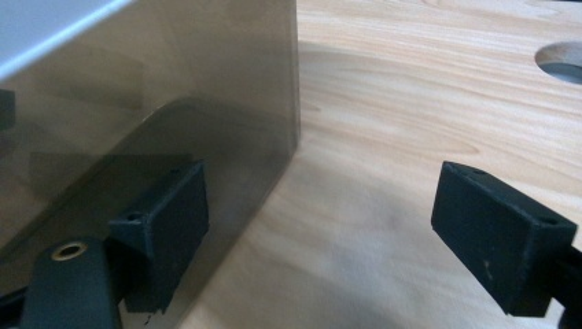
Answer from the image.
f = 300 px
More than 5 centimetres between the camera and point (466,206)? Yes
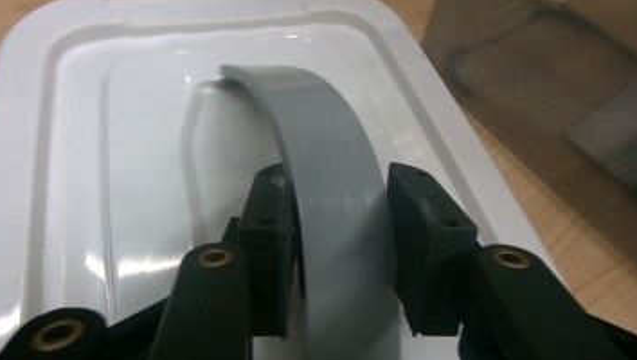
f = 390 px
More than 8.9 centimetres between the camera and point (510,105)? Yes
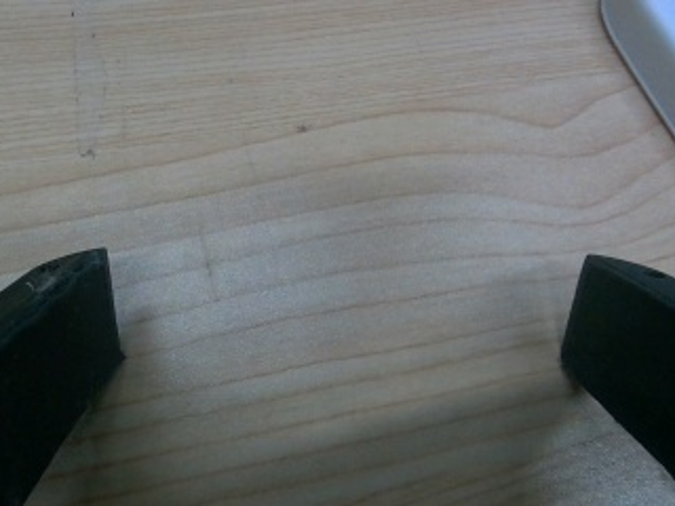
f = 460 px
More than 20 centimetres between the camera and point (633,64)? No
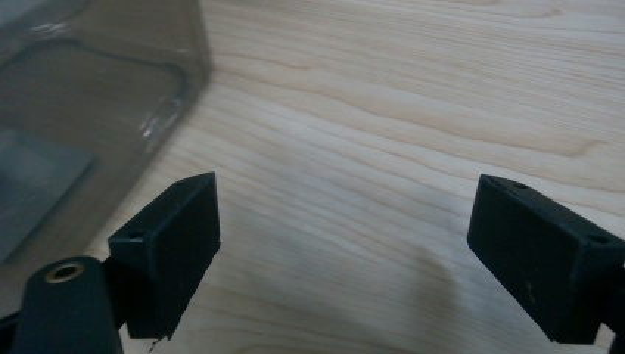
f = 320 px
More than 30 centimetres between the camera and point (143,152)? No
